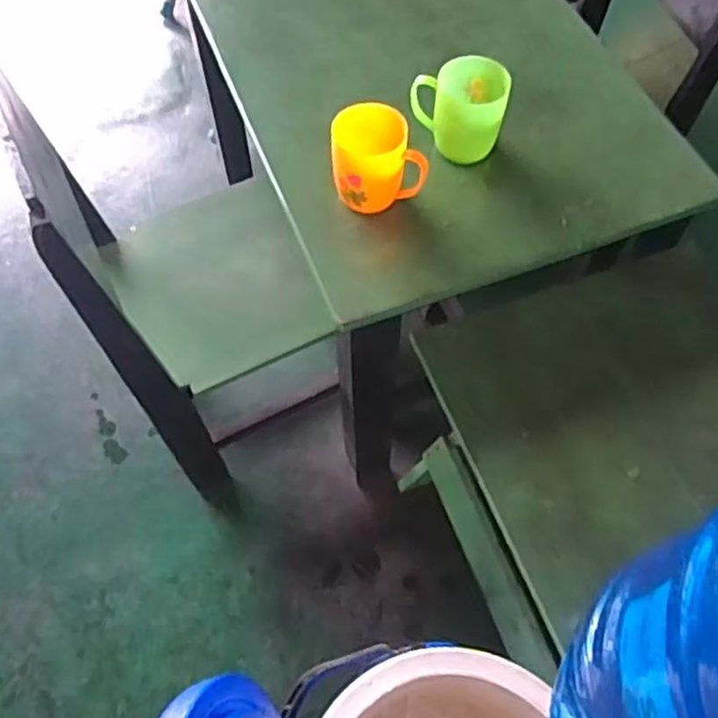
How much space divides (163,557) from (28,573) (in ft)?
0.787

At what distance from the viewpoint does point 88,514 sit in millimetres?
1263

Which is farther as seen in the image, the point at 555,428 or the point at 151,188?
the point at 151,188

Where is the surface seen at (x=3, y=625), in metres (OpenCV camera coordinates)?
(-0.595, 0.444, 1.176)

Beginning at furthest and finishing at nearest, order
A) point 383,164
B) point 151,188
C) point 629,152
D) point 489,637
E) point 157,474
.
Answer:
point 151,188, point 157,474, point 489,637, point 629,152, point 383,164

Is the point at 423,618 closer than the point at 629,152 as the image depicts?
No

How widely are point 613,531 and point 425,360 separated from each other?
26.9 cm

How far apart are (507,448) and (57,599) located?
0.832 m

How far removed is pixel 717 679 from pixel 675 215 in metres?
0.596

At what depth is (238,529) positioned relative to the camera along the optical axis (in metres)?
1.237

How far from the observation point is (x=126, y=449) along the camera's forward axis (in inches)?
51.66

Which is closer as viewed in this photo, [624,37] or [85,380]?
[85,380]

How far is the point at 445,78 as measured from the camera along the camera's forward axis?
2.615 ft

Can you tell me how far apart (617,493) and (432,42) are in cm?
62.0

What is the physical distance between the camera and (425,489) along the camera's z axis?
4.055 feet

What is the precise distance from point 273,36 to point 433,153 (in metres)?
0.298

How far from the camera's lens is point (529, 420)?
30.73 inches

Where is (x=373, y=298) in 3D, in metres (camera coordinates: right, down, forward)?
(0.016, -0.066, 0.759)

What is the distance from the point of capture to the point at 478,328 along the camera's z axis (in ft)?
2.677

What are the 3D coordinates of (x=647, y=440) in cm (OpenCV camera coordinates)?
(31.4, 8.8, 77.1)

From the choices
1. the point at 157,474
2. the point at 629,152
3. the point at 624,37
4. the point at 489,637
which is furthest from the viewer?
the point at 624,37

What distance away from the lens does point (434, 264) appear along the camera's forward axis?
761 millimetres

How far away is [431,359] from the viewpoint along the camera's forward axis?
815 millimetres
